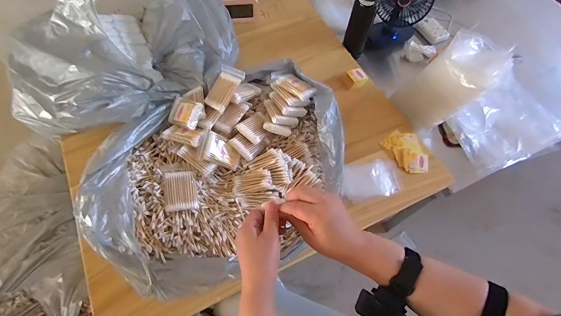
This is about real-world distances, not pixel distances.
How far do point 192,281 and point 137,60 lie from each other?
49.8 centimetres

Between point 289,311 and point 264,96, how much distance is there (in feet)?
1.388

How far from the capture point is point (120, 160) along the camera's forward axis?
1.819ft

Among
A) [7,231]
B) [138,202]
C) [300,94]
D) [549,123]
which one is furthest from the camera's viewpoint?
[7,231]

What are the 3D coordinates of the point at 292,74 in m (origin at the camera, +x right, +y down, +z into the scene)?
(0.025, -0.182, 0.673)

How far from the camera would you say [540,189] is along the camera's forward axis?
130.4 centimetres

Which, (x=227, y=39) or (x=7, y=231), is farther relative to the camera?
(x=7, y=231)

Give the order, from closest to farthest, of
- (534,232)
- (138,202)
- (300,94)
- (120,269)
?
(120,269)
(138,202)
(300,94)
(534,232)

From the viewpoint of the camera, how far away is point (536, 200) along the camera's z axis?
51.06 inches

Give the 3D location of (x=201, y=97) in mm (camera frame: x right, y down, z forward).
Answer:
(-165, -126, 634)

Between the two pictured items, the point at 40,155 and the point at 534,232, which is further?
the point at 534,232

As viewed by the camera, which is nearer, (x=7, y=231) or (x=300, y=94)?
(x=300, y=94)

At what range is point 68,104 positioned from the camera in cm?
52.7

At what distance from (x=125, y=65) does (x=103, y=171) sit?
24.1 centimetres

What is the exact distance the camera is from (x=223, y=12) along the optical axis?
0.779 m

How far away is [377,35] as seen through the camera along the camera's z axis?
989mm

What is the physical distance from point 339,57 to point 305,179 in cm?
49.1

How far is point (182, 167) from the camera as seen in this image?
607 millimetres

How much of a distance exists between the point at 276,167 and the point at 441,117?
1.439ft

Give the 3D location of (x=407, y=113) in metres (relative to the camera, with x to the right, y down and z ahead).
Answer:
(0.329, -0.116, 0.828)

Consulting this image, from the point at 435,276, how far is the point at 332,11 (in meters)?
0.875

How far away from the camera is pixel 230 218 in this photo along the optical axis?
594 mm

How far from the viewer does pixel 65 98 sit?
0.529m
